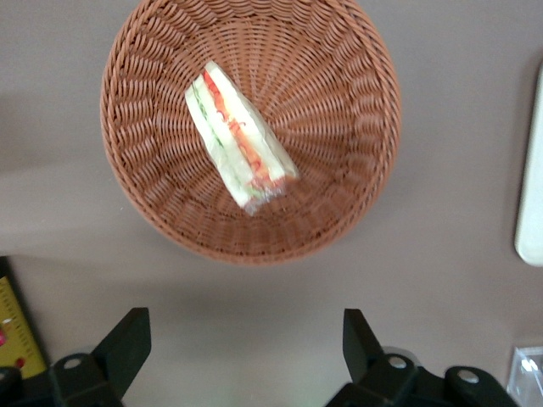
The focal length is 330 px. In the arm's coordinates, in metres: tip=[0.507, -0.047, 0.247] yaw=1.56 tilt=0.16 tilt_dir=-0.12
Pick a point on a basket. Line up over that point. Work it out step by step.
Basket: pixel (310, 63)
Going straight down, the gripper lands at: (266, 184)
Gap right in the image ≈ 0.049 m
Gap up in the image ≈ 0.135 m
Image right, in the arm's axes = (cos(yaw), sin(yaw)) = (cos(1.56), sin(1.56)) = (0.011, 1.000)
Image up, in the arm's axes = (-sin(yaw), cos(yaw)) = (-1.000, 0.011)
Move = gap right × image right + gap up × image up = 0.049 × (0.011, 1.000) + 0.135 × (-1.000, 0.011) = (-0.134, 0.050) m
New position = tip + move = (0.507, -0.047) + (-0.134, 0.050) = (0.373, 0.003) m
Distance to move = √((-0.134)² + 0.050²) = 0.143 m
Lined up already (within 0.02 m)? 0.143 ≥ 0.02, so no
